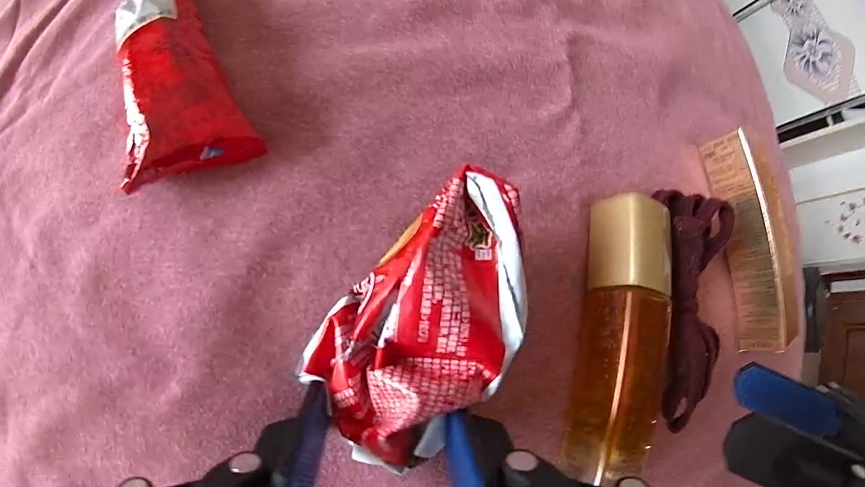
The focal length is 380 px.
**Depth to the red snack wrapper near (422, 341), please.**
Looks like 9.1 cm.

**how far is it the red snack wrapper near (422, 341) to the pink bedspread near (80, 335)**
Straight line: 11.5 cm.

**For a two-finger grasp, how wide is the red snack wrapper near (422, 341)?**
Probably around 4.3 cm.

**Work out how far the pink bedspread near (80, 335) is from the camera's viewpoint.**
Roughly 10.1 cm.

